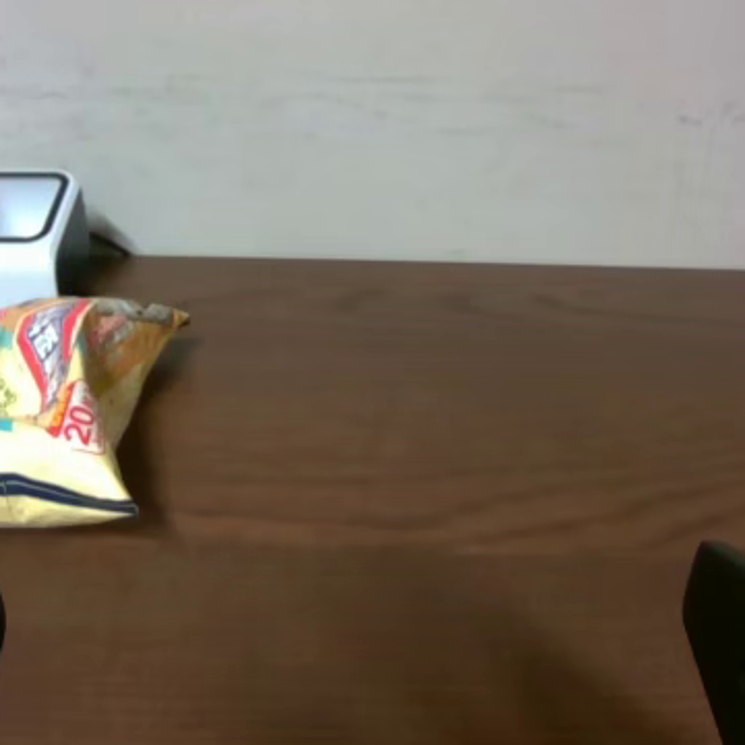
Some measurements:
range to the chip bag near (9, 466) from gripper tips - 23.8 cm
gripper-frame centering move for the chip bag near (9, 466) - left by 14.0 cm; down by 8.6 cm
